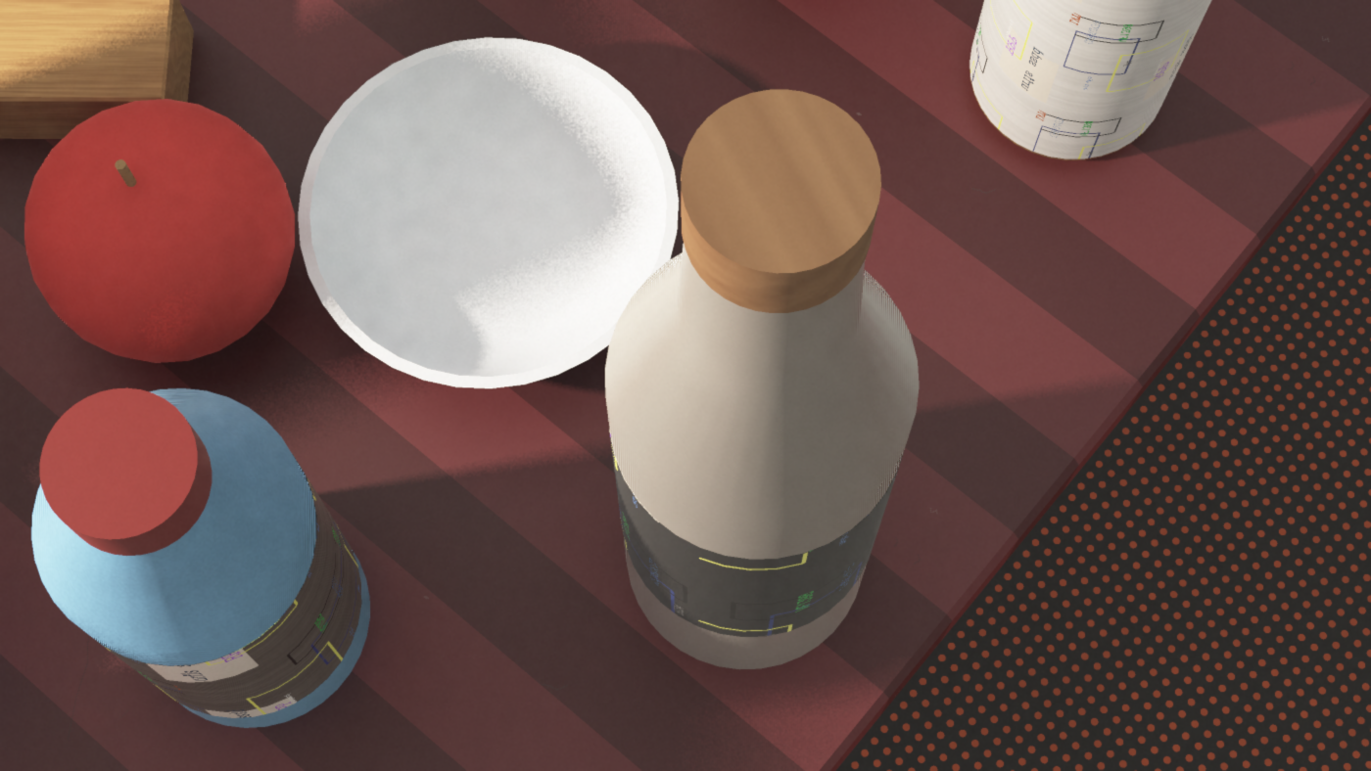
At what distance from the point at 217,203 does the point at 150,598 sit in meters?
0.120

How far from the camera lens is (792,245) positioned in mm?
316

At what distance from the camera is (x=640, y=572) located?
1.604 ft

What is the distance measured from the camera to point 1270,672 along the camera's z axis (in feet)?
3.847

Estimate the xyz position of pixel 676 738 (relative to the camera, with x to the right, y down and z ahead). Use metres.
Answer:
(-0.002, 0.087, 0.524)

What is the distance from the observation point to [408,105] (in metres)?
0.559

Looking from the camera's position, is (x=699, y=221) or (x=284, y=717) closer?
(x=699, y=221)

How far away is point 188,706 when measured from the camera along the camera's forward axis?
0.509 meters

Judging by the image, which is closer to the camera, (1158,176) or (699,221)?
(699,221)

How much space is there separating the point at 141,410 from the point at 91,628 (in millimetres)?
55

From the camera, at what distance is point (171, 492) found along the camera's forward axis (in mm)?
404

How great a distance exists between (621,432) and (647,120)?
165 mm

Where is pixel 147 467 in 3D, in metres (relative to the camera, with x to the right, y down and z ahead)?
(-0.102, 0.016, 0.405)

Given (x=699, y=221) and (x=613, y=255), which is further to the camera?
(x=613, y=255)

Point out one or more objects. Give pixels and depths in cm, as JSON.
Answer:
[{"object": "bottle", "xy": [199, 554], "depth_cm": 42.2}]

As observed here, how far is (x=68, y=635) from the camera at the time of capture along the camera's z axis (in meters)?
0.532

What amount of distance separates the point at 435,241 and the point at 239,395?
6.5cm

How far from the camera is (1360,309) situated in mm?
1239
